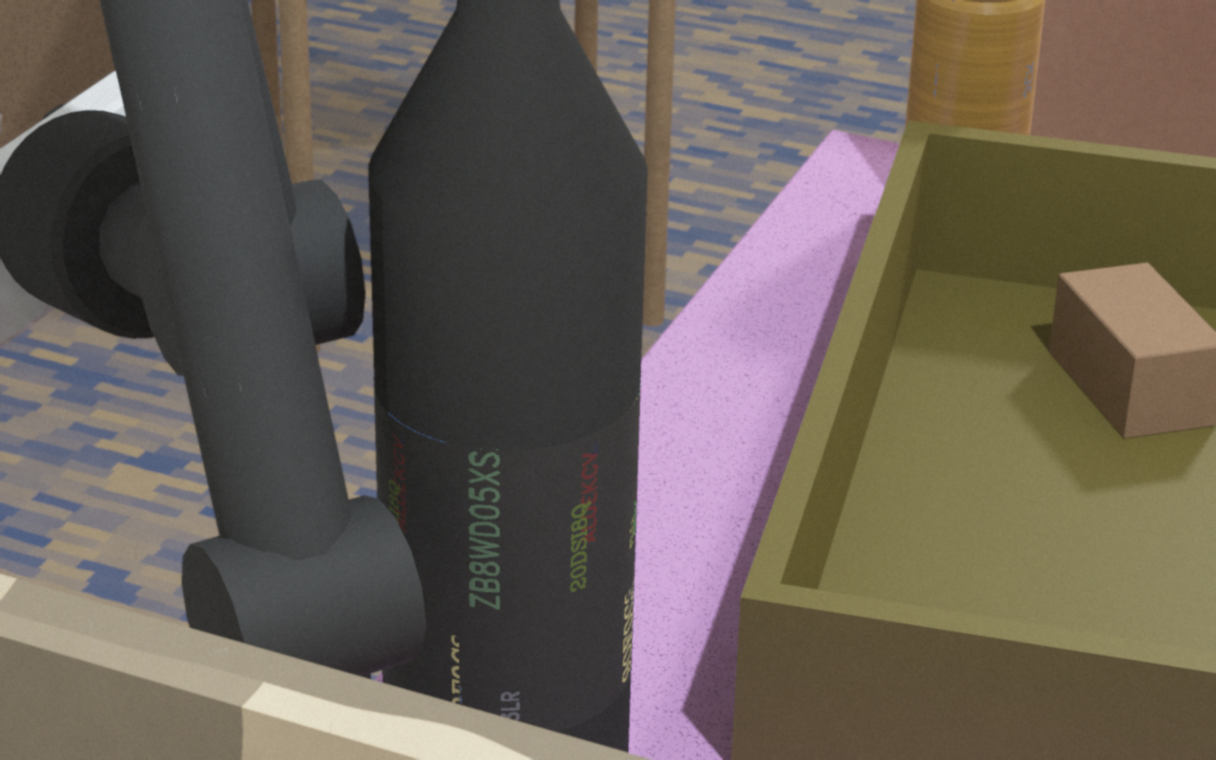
[request] From where the camera stands, is the point at <481, 93> or the box at pixel <1135, 350> closer? Tell me briefly.
[reply] The point at <481, 93> is closer to the camera.
[request] As seen in the photo, which lies farther from the camera: the point at <758, 286> or the point at <28, 358>? Tell me briefly.
[reply] The point at <28, 358> is farther.
[request] Camera-wise, the point at <936, 602> or the point at <419, 535>, which is closer? Tell me briefly.
[reply] The point at <419, 535> is closest.
